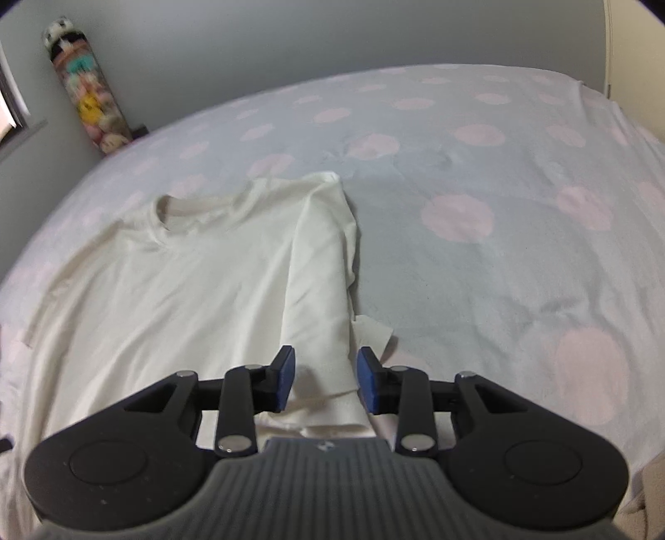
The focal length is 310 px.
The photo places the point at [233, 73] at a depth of 134.2cm.
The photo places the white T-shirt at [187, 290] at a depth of 29.7cm.
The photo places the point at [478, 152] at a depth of 33.4cm.
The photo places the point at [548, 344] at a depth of 17.6cm.
